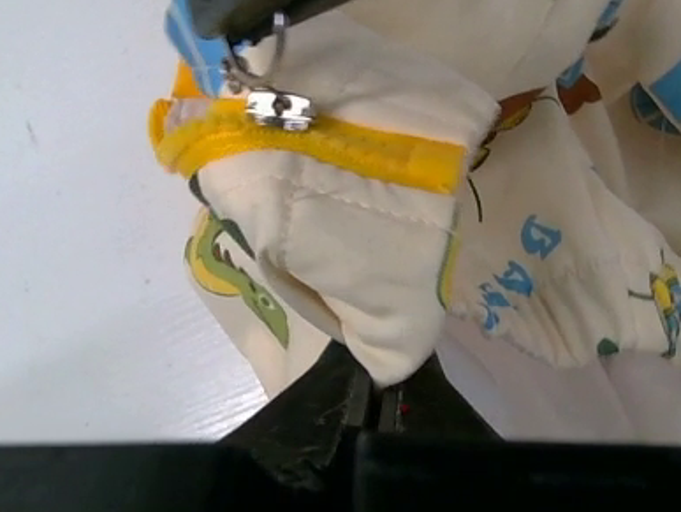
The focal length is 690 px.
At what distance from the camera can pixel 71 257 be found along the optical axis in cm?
41.7

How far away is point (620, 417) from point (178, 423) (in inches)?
8.94

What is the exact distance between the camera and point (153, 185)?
1.330 ft

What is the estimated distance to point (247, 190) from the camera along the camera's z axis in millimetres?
116

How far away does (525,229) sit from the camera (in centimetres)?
19.4

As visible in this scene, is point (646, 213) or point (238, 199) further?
point (646, 213)

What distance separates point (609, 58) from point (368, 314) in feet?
0.645

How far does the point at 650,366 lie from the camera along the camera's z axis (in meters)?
0.296

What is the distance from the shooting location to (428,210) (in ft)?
0.375

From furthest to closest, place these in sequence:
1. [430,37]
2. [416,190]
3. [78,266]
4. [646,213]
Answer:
[78,266], [646,213], [430,37], [416,190]

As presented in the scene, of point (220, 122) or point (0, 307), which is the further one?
point (0, 307)

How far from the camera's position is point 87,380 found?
15.83 inches

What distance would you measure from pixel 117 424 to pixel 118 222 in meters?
0.113

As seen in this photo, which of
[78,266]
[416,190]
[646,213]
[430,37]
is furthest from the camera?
[78,266]

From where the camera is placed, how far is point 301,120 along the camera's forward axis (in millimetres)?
116

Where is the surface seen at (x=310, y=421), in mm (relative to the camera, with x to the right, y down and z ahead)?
(-4, 21, 89)

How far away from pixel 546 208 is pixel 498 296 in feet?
0.095

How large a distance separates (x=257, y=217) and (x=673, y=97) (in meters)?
0.206

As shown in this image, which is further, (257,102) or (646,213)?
(646,213)

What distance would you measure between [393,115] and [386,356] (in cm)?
4.2

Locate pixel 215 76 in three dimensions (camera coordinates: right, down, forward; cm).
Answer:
(-2.1, -3.0, 11.8)

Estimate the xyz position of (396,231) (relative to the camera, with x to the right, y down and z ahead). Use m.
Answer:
(0.009, -0.004, 0.114)

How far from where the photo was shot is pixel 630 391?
30.0 centimetres
